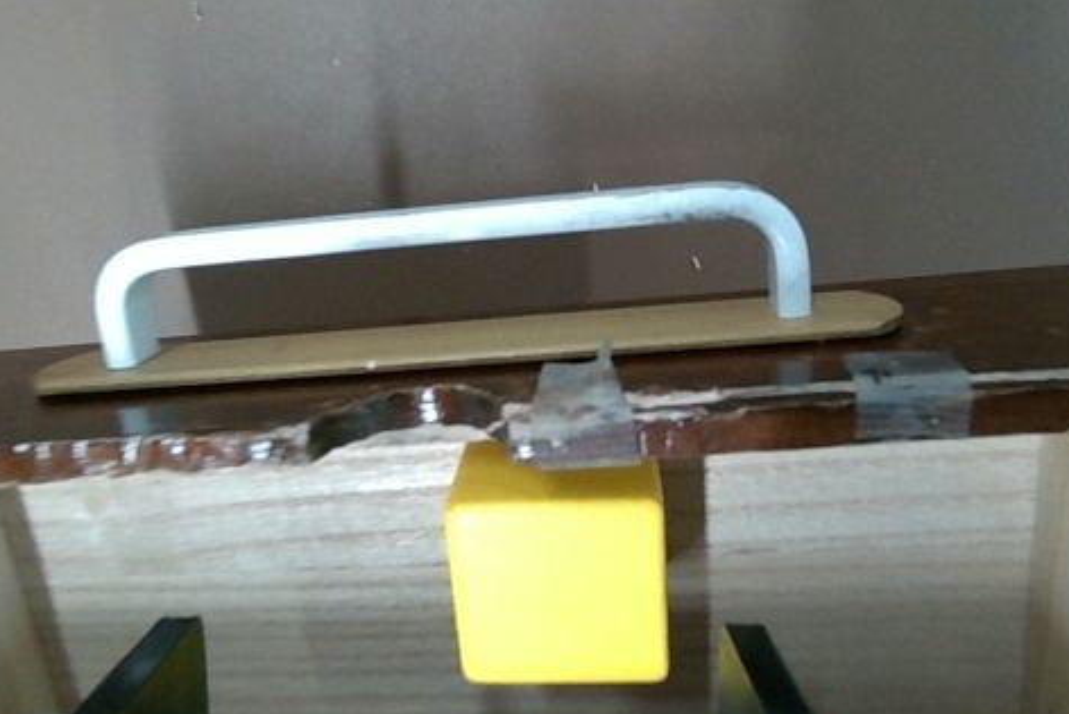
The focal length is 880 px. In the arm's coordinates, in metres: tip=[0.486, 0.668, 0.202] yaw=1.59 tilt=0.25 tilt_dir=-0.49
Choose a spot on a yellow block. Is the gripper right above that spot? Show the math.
Yellow block: pixel (556, 554)
Spot straight below the gripper: (499, 535)
Offset right in the image ≈ 0.013 m
Offset up in the image ≈ -0.004 m
Image right, in the arm's axes = (cos(yaw), sin(yaw)) = (cos(1.59), sin(1.59)) = (-0.019, 1.000)
Image up, in the arm's axes = (-sin(yaw), cos(yaw)) = (-1.000, -0.019)
Move = offset right * image right + offset up * image up = 0.013 * (-0.019, 1.000) + (-0.004) * (-1.000, -0.019) = (0.004, 0.013) m
Goal = tip + move = (0.486, 0.668) + (0.004, 0.013) = (0.490, 0.681) m
Distance to move = sqrt(0.004^2 + 0.013^2) = 0.014 m
Lined up (within 0.02 m)? 0.014 < 0.02, so yes
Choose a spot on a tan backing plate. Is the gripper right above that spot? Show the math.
Tan backing plate: pixel (716, 323)
Spot straight below the gripper: (499, 535)
Offset right in the image ≈ 0.047 m
Offset up in the image ≈ 0.047 m
Image right, in the arm's axes = (cos(yaw), sin(yaw)) = (cos(1.59), sin(1.59)) = (-0.019, 1.000)
Image up, in the arm's axes = (-sin(yaw), cos(yaw)) = (-1.000, -0.019)
Move = offset right * image right + offset up * image up = 0.047 * (-0.019, 1.000) + 0.047 * (-1.000, -0.019) = (-0.048, 0.046) m
Goal = tip + move = (0.486, 0.668) + (-0.048, 0.046) = (0.438, 0.714) m
Distance to move = sqrt((-0.048)^2 + 0.046^2) = 0.066 m
Lined up (within 0.02 m)? 0.066 >= 0.02, so no
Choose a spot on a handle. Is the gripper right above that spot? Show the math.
Handle: pixel (601, 209)
Spot straight below the gripper: (499, 535)
Offset right in the image ≈ 0.020 m
Offset up in the image ≈ 0.072 m
Image right, in the arm's axes = (cos(yaw), sin(yaw)) = (cos(1.59), sin(1.59)) = (-0.019, 1.000)
Image up, in the arm's axes = (-sin(yaw), cos(yaw)) = (-1.000, -0.019)
Move = offset right * image right + offset up * image up = 0.020 * (-0.019, 1.000) + 0.072 * (-1.000, -0.019) = (-0.072, 0.019) m
Goal = tip + move = (0.486, 0.668) + (-0.072, 0.019) = (0.414, 0.687) m
Distance to move = sqrt((-0.072)^2 + 0.019^2) = 0.074 m
Lined up (within 0.02 m)? 0.074 >= 0.02, so no
